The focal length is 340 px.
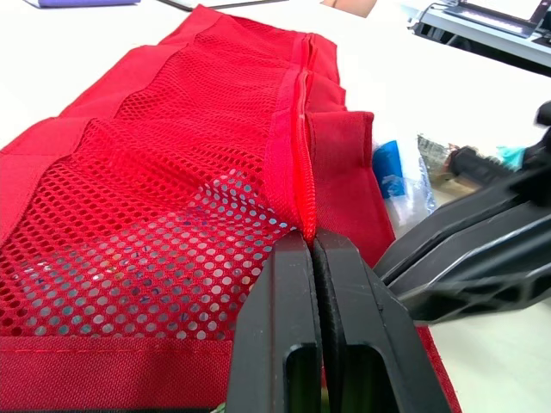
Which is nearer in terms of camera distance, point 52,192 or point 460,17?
point 52,192

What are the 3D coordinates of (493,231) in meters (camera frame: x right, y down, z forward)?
(0.058, 0.007, 0.090)

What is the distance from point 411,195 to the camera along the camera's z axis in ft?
0.551

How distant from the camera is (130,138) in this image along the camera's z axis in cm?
15.4

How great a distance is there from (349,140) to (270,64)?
108 mm

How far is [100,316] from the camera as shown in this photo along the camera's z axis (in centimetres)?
9.5

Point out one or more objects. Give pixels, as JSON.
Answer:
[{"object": "red mesh panel", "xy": [155, 198]}]

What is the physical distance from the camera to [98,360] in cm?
8.7

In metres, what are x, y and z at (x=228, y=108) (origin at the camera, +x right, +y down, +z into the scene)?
(-0.027, -0.055, 0.188)

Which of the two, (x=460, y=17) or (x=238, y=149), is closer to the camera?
(x=238, y=149)

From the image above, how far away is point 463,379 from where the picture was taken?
125mm

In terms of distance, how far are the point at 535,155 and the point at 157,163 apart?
13.9 cm

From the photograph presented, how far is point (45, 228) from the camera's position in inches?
4.51

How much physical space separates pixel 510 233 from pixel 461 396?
0.227 ft

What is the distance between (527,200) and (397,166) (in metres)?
0.084

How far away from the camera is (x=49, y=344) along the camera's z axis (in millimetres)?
88

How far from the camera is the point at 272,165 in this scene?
0.122 m

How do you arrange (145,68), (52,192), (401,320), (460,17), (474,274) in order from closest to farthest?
(401,320) → (474,274) → (52,192) → (145,68) → (460,17)
